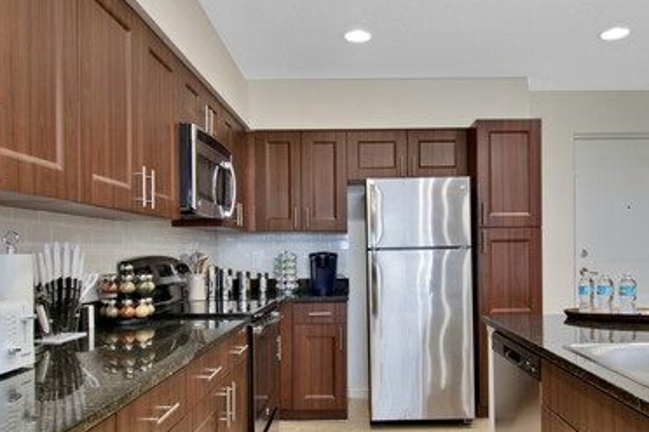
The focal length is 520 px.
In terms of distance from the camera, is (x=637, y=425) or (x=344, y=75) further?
(x=344, y=75)

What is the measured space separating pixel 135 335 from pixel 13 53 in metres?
1.04

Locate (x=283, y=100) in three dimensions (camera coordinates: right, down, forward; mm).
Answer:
(-299, -876, 4203)

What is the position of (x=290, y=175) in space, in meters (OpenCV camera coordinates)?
(-0.24, -0.30, 4.07)

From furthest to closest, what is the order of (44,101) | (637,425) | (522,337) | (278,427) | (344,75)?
(344,75)
(278,427)
(522,337)
(44,101)
(637,425)

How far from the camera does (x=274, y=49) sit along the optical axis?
143 inches

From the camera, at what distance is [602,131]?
4374 millimetres

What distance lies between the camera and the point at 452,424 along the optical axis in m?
3.58

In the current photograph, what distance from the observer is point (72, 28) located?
1675 millimetres

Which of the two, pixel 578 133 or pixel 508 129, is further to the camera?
pixel 578 133

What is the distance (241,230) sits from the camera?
403 cm

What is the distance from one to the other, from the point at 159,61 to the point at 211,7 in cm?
82

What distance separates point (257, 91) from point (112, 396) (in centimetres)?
340

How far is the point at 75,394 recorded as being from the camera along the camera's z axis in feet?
3.65

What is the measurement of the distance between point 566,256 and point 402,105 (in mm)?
1871

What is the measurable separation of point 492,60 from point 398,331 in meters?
2.03

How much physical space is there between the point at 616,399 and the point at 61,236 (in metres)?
2.01

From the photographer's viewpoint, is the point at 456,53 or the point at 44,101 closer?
the point at 44,101

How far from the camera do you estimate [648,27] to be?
10.5 ft

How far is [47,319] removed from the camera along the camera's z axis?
6.00ft

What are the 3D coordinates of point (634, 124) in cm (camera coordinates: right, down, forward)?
(264, -77, 435)

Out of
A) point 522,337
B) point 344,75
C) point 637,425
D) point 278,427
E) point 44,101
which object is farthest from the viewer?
point 344,75

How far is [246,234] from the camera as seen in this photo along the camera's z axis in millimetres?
4365
